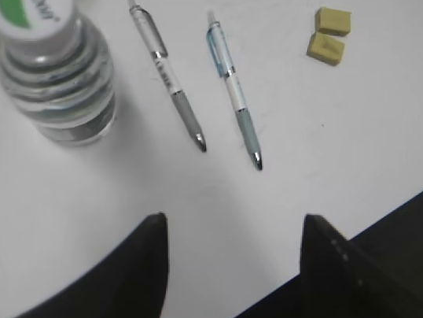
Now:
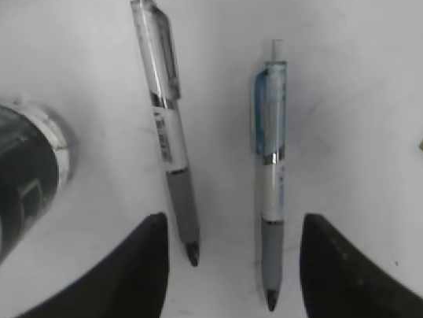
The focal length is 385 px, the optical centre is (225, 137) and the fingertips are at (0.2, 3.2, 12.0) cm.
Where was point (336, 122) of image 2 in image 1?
[256, 50]
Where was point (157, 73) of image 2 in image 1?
[152, 39]
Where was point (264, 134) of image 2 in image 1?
[220, 63]
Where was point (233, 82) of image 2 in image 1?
[194, 43]
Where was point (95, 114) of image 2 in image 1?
[122, 74]
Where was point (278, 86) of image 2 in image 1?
[218, 33]
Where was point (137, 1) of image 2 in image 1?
[132, 8]
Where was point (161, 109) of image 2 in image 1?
[159, 58]
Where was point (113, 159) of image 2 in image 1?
[138, 99]
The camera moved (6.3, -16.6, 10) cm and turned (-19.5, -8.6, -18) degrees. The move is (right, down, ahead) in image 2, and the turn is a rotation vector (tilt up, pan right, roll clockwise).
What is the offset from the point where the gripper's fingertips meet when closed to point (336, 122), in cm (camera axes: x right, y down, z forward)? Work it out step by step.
Same point in image 1: (256, 50)
Lens distortion: small
Corrected for the turn = (256, 50) rotated by (19.5, 8.6, 18) degrees = (377, -81)
Parallax in y = -81 - 122 = -203 px
Pixels from centre = -81 - 137 = -218 px
Depth = (focal length * move down - pixels from centre * move ahead) / parallax = (385 * (-16.6) - (-218) * 10) / (-203) = (-6391 - (-2180)) / (-203) = -4211 / (-203) = 20.7 cm
Right of the camera = (x - centre x) * depth / focal length = (336 - 225) * 20.7 / 385 = 6.0 cm
Down from the camera = (y - centre y) * depth / focal length = (122 - 137) * 20.7 / 385 = -0.8 cm
Offset = (right, down, depth) - fingertips = (6.0, -0.8, 20.7) - (0.2, 3.2, 12.0) = (5.8, -4.0, 8.7) cm
Would the fingertips close on that exact spot? no
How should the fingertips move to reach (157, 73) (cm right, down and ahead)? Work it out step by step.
Same point in image 1: (152, 39)
Lens distortion: small
Corrected for the turn = (152, 39) rotated by (19.5, 8.6, 18) degrees = (265, -129)
Parallax in y = -129 - 73 = -202 px
Pixels from centre = -129 - 137 = -266 px
Depth = (focal length * move down - pixels from centre * move ahead) / parallax = (385 * (-16.6) - (-266) * 10) / (-202) = (-6391 - (-2660)) / (-202) = -3731 / (-202) = 18.5 cm
Right of the camera = (x - centre x) * depth / focal length = (157 - 225) * 18.5 / 385 = -3.3 cm
Down from the camera = (y - centre y) * depth / focal length = (73 - 137) * 18.5 / 385 = -3.1 cm
Offset = (right, down, depth) - fingertips = (-3.3, -3.1, 18.5) - (0.2, 3.2, 12.0) = (-3.5, -6.3, 6.5) cm
Would the fingertips close on that exact spot? no
